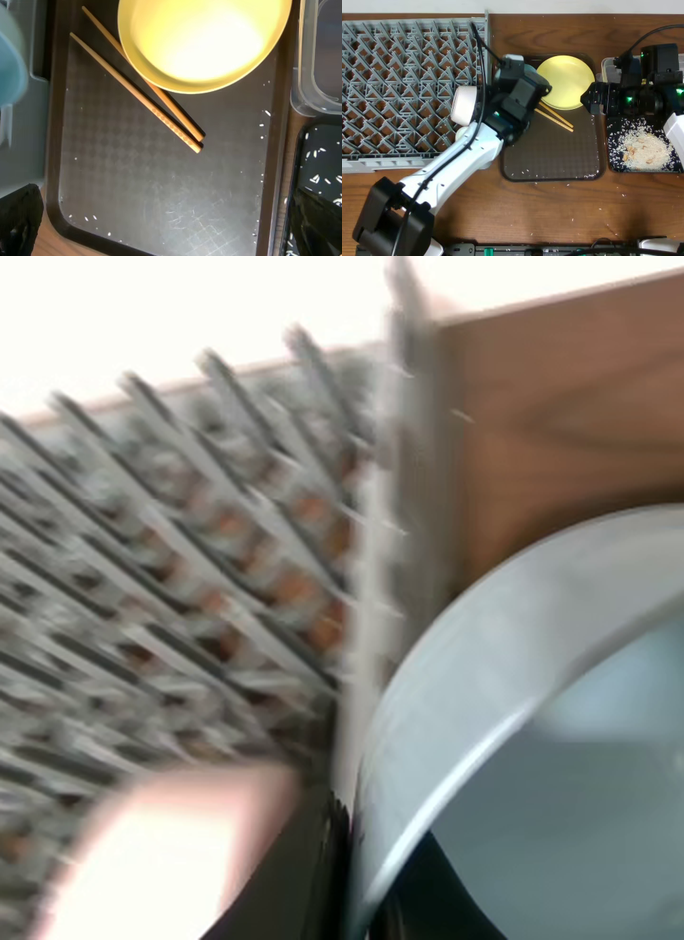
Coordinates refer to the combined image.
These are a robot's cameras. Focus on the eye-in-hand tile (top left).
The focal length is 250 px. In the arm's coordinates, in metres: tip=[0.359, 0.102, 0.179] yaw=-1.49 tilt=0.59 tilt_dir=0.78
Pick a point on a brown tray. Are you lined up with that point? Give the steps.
Brown tray: pixel (164, 180)
Where the gripper would land: (231, 151)
Offset right in the picture ≈ -0.077 m
Offset up in the picture ≈ -0.039 m
Picture right, in the arm's axes = (cos(yaw), sin(yaw)) = (cos(-1.49), sin(-1.49)) = (0.081, -0.997)
Picture up, in the arm's axes = (-sin(yaw), cos(yaw)) = (0.997, 0.081)
Move = offset right * picture right + offset up * picture up = -0.077 * (0.081, -0.997) + (-0.039) * (0.997, 0.081) = (-0.045, 0.074) m
New position = tip + move = (0.359, 0.102) + (-0.045, 0.074) = (0.314, 0.176) m
Length of the move = sqrt((-0.045)^2 + 0.074^2) = 0.087 m
Lined up (within 0.02 m)? 0.087 >= 0.02, so no
